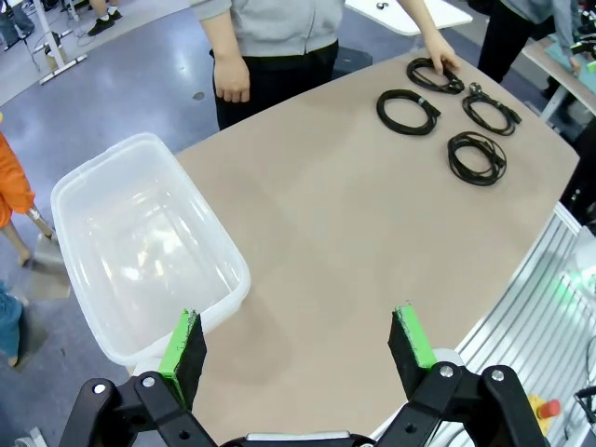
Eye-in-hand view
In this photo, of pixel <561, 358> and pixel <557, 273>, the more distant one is pixel <557, 273>.
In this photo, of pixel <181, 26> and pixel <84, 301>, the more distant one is pixel <181, 26>.
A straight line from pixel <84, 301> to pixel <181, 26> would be 3030 mm long.
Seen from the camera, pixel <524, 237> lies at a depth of 586 mm.
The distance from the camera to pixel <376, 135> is 692 mm.
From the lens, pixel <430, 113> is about 734 mm away.
